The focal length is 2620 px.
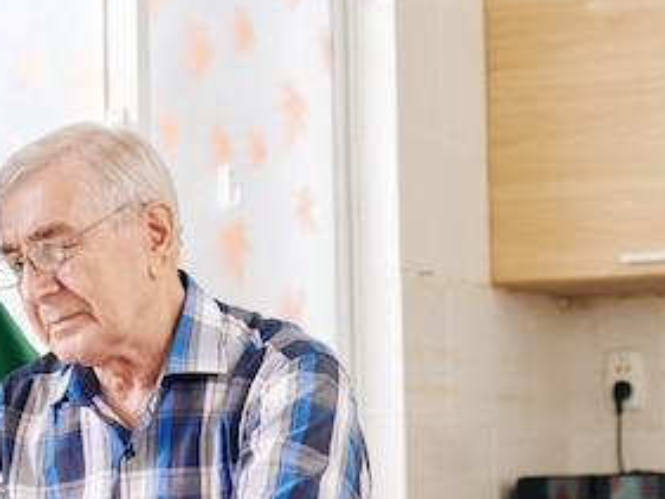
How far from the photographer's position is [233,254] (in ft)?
14.8

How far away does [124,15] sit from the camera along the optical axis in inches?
164

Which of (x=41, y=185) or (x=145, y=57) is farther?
(x=145, y=57)

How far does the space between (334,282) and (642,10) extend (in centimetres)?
80

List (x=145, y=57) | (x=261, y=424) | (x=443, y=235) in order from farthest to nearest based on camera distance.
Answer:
(x=443, y=235), (x=145, y=57), (x=261, y=424)

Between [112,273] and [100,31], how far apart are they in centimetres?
158

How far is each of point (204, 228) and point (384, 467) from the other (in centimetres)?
64

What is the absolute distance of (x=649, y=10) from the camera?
501 cm

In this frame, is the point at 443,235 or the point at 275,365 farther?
the point at 443,235

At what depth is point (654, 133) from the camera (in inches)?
197

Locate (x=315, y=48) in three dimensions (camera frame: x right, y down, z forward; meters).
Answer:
(-0.03, -0.37, 4.83)

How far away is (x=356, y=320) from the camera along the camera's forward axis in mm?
4850

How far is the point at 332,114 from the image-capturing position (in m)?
4.86

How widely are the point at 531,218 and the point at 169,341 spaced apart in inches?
97.7

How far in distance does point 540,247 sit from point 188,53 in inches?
39.5

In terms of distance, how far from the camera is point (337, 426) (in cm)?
255

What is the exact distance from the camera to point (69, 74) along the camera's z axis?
409 centimetres

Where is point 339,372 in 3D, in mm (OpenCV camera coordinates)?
(7, 122, 2612)

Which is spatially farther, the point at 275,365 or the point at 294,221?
the point at 294,221

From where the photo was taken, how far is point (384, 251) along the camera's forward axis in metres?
4.83

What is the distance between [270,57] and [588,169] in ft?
2.44

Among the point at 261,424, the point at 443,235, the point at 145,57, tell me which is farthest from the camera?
the point at 443,235

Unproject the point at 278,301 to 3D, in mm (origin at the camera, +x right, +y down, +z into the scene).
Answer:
(-97, 93, 4660)
